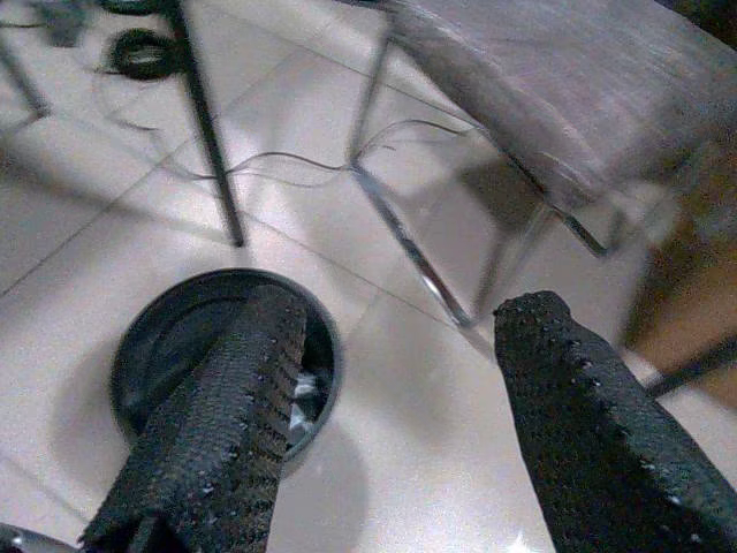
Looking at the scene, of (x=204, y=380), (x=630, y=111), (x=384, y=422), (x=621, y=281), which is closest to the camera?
(x=204, y=380)

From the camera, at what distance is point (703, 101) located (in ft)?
1.833

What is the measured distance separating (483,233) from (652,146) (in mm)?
441

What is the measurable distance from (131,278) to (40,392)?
0.733ft

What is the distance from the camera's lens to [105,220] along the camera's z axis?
2.912ft

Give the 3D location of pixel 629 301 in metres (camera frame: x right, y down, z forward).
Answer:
(0.498, 0.061, 0.893)

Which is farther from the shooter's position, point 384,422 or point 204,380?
point 384,422

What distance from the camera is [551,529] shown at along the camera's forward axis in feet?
0.258

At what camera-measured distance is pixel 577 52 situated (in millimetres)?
589

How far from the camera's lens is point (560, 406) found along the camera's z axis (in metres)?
0.075

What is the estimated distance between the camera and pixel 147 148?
98.2 centimetres

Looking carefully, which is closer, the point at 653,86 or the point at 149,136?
the point at 653,86

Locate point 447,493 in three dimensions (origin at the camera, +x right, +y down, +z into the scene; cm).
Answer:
(12.0, 33.7, 70.4)

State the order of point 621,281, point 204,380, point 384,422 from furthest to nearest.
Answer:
1. point 621,281
2. point 384,422
3. point 204,380

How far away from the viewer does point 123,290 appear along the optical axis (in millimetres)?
824

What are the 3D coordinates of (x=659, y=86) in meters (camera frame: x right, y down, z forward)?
(0.349, -0.218, 0.562)

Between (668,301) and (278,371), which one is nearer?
(278,371)

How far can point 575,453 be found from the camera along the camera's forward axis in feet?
0.231

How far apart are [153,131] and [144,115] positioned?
0.055 metres

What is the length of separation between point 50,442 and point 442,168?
85.9cm

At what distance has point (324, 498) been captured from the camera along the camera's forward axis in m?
0.685

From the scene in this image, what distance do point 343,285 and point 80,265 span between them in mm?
473

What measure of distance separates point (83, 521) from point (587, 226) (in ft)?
3.312
